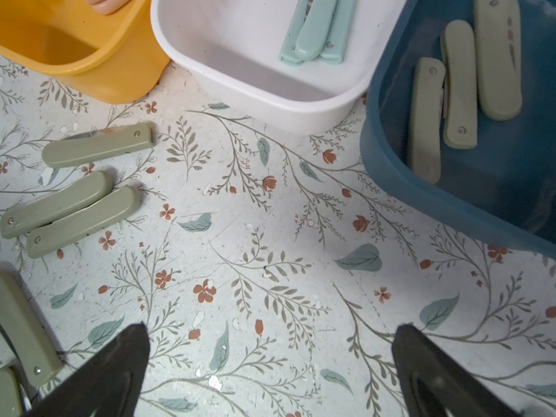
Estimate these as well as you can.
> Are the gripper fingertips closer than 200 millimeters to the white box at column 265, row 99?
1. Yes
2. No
1
